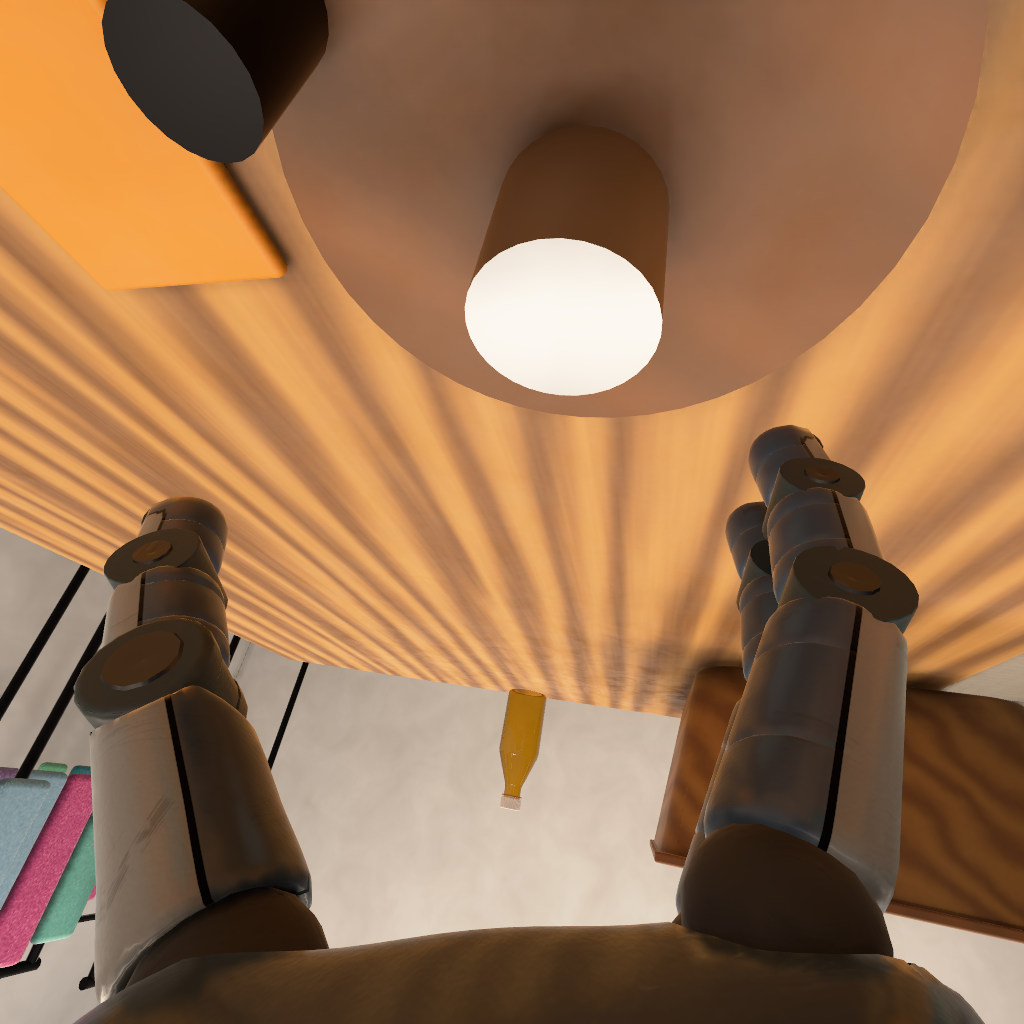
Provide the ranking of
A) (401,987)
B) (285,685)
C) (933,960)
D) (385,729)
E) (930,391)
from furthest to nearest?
(285,685) → (385,729) → (933,960) → (930,391) → (401,987)

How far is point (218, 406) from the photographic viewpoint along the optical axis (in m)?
0.297

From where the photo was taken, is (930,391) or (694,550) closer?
(930,391)

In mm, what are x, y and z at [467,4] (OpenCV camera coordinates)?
(-9, -99, 104)

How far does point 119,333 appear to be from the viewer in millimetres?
256

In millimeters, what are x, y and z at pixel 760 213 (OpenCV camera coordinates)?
(60, -72, 129)

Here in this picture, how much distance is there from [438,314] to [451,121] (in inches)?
2.30

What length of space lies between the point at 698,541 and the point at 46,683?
4.247m

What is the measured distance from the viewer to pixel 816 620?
0.065 m

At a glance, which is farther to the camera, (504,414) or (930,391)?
(504,414)

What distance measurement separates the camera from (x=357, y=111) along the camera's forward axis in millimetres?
125

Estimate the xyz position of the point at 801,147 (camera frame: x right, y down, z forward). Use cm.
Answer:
(6.3, -7.9, 11.5)

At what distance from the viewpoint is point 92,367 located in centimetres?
28.6

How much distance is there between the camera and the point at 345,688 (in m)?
4.432

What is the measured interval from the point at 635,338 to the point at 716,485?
0.181m

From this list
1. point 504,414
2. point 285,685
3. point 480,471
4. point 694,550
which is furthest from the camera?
point 285,685

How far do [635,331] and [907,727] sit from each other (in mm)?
547

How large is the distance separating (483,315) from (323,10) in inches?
2.62

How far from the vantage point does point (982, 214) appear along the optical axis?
0.145 meters

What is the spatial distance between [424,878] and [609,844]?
1287 mm

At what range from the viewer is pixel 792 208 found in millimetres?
126

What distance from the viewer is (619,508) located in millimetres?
317

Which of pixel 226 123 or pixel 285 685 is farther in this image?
pixel 285 685
